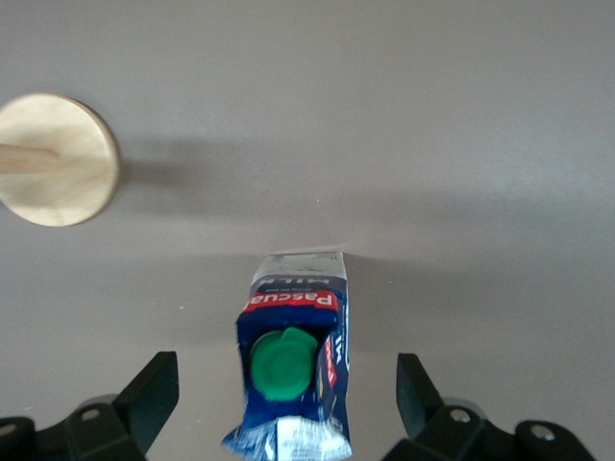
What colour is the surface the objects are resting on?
Grey
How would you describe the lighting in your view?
The lighting is dim and soft, leaving faint, blurry shadows on the surface.
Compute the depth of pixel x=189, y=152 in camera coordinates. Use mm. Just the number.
355
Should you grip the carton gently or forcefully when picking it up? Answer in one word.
Gently
